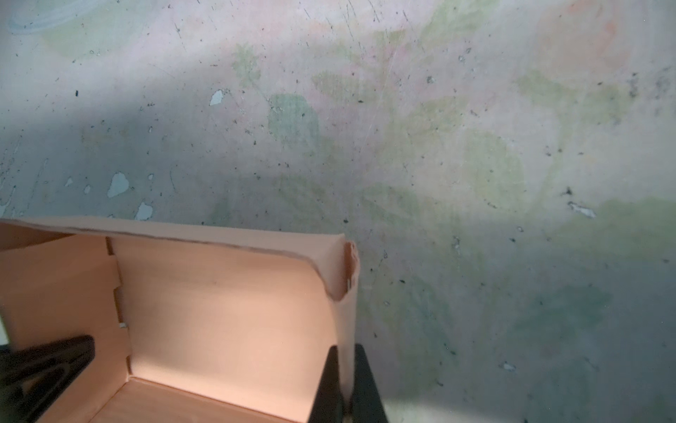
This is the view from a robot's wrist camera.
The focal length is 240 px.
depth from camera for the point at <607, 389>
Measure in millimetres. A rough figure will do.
Looks like 105 millimetres.
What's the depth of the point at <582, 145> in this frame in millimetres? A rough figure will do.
Somewhere near 119 millimetres.
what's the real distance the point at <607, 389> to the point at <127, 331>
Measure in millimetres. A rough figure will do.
The distance is about 253 millimetres.
